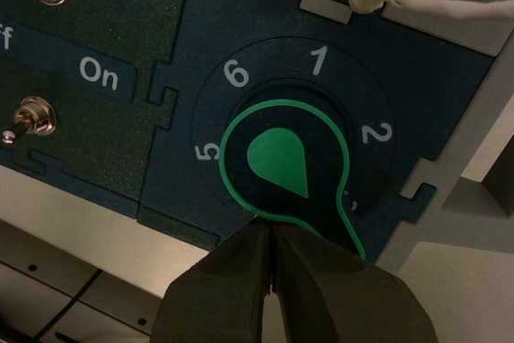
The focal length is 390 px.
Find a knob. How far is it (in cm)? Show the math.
Location: (34, 121)
Endpoints: (20, 100), (30, 134)
Size in pixels = √((30 - 20)² + (134 - 100)²) = 35 px
True size ≈ 1.5 cm
Depth = focal length · true size / size in pixels = 390 · 1.5 / 35 = 16.7 cm
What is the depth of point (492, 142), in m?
0.209
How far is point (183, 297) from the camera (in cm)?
7.8
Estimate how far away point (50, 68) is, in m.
0.149
